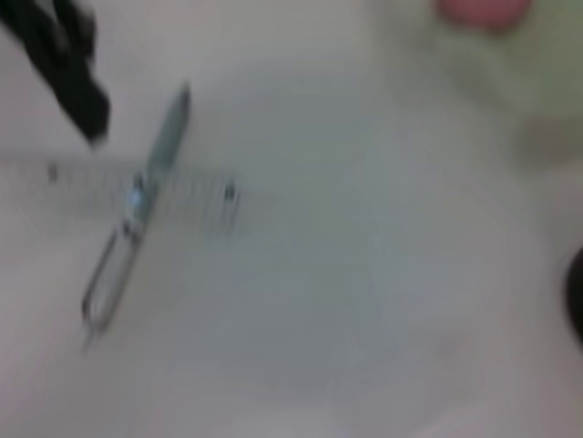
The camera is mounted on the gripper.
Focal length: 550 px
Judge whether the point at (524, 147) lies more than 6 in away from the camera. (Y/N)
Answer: Y
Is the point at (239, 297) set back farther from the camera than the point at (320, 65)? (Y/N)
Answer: N
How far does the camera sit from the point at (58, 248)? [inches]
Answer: 11.3
